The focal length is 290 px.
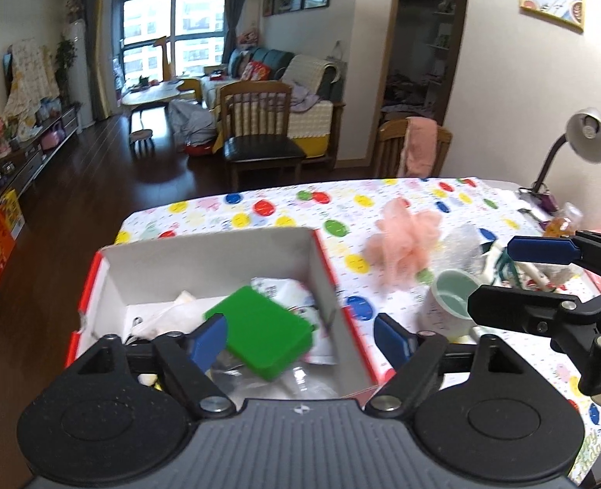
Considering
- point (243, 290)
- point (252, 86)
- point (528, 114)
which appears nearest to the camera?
point (243, 290)

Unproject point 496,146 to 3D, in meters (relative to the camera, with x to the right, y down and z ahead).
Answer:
(0.801, -0.404, 0.947)

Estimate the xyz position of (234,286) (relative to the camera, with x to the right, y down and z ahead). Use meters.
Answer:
(-0.091, 0.058, 0.389)

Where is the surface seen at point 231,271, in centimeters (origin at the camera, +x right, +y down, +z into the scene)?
(-9.0, 3.5, 37.2)

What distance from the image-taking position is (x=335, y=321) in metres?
0.298

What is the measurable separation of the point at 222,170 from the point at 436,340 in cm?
233.8

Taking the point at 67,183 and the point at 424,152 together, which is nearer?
the point at 424,152

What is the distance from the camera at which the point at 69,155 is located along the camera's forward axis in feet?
8.229

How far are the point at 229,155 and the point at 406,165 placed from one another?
0.905 m

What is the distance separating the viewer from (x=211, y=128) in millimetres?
2208

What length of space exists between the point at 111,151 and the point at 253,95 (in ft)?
6.528

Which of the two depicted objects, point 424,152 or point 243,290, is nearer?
point 243,290

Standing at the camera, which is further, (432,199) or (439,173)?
(439,173)

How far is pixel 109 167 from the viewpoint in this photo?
2.267 meters

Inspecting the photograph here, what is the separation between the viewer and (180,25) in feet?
10.924

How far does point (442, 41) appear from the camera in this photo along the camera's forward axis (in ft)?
7.360

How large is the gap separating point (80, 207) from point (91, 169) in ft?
2.405

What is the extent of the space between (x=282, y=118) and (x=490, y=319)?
1.819 meters

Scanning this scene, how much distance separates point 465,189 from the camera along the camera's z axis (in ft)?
2.354

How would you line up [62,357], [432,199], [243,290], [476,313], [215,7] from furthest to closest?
[215,7], [62,357], [432,199], [243,290], [476,313]

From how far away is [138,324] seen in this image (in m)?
0.311

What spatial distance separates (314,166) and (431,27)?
2694 mm

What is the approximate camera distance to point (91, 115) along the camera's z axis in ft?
10.611
